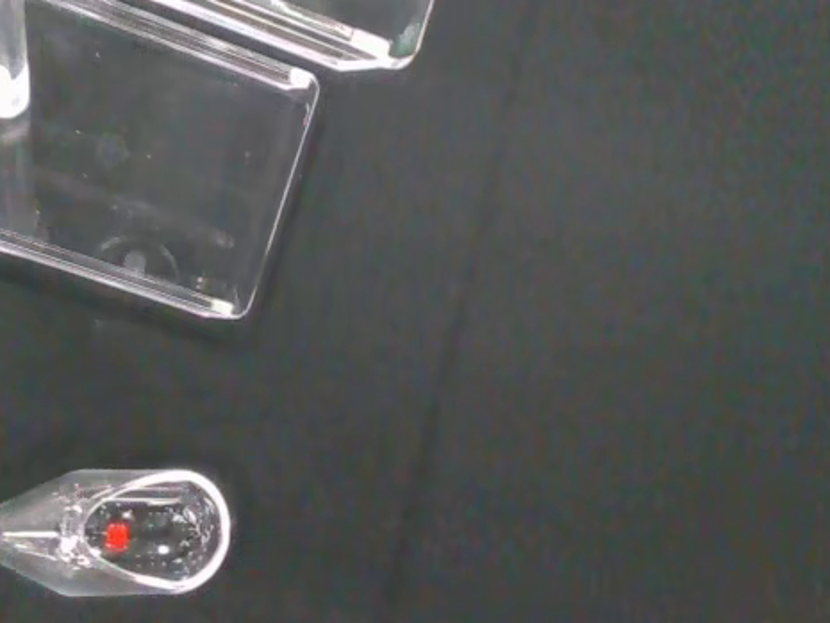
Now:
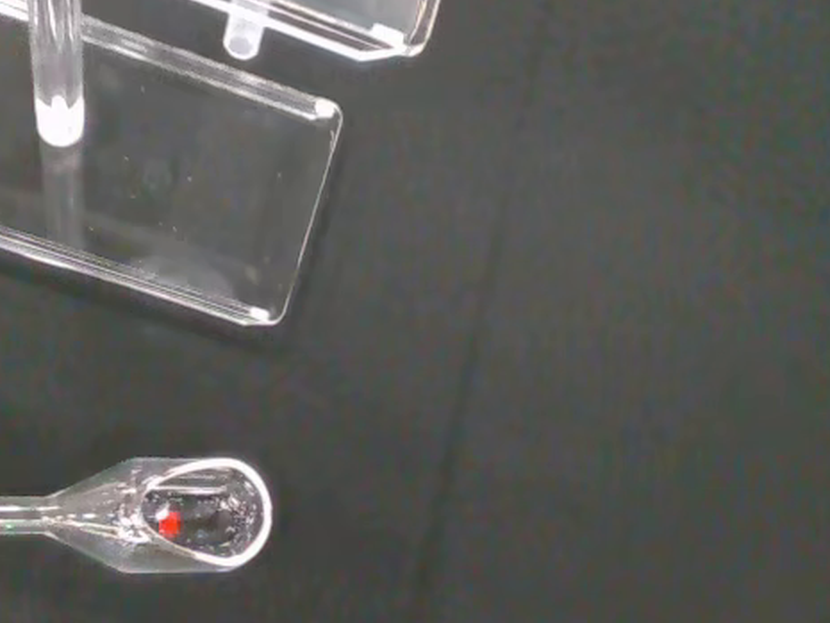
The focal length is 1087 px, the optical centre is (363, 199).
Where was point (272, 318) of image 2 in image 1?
[236, 312]
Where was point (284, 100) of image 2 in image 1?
[255, 68]
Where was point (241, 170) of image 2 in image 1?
[206, 145]
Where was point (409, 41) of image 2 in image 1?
[396, 53]
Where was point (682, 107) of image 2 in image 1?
[686, 81]
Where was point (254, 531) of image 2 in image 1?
[210, 550]
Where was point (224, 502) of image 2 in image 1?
[178, 514]
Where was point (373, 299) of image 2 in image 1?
[347, 290]
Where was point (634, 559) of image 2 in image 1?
[616, 572]
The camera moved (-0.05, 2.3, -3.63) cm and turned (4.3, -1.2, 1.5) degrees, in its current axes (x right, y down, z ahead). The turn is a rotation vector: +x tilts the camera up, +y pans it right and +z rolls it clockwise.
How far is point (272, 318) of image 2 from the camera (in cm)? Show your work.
In image 1: (236, 312)
Lens distortion: small
Without the rotation = (236, 312) rotated by (-4.3, 1.2, -1.5) degrees = (262, 398)
Disparity in y = 398 - 318 = 80 px
Pixels from centre = 398 - 199 = 199 px
Depth = (focal length · move down - pixels from centre · move ahead) / disparity = (1087 · 2.3 - 199 · (-3.63)) / 80 = (2500.1 - (-722.37)) / 80 = 3222.47 / 80 = 40.3 cm
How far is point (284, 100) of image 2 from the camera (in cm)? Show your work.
In image 1: (255, 68)
Lens distortion: small
Without the rotation = (255, 68) rotated by (-4.3, 1.2, -1.5) degrees = (276, 153)
Disparity in y = 153 - 100 = 53 px
Pixels from centre = 153 - 199 = -46 px
Depth = (focal length · move down - pixels from centre · move ahead) / disparity = (1087 · 2.3 - (-46) · (-3.63)) / 53 = (2500.1 - 166.98) / 53 = 2333.12 / 53 = 44.0 cm
